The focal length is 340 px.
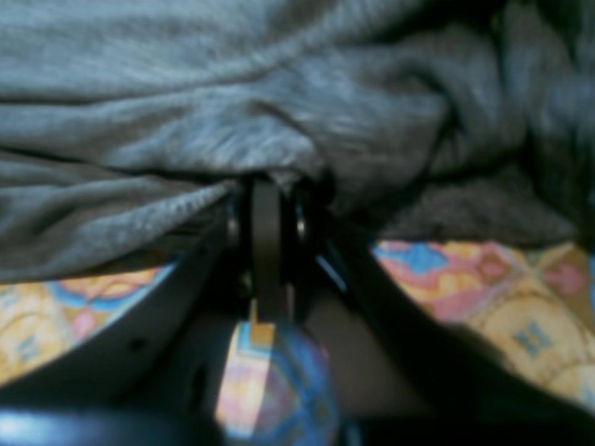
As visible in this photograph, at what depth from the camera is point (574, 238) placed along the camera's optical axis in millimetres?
183

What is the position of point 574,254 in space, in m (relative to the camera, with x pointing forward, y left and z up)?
(0.183, -0.143, -0.016)

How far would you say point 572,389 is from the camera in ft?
0.553

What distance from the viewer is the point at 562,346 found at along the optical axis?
174 mm

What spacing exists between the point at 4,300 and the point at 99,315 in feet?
0.226

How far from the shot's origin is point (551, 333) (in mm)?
176

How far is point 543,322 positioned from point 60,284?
0.269 metres

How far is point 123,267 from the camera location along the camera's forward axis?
0.190 meters

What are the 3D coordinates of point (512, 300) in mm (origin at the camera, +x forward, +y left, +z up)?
(181, -111, -40)

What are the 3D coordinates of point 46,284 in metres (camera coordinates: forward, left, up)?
(0.198, 0.154, -0.037)

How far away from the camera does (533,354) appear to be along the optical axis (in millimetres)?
174

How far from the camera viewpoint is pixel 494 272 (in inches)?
7.33

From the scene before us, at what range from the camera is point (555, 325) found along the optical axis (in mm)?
177

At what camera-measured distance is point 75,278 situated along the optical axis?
196 millimetres

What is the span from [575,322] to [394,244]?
0.310ft
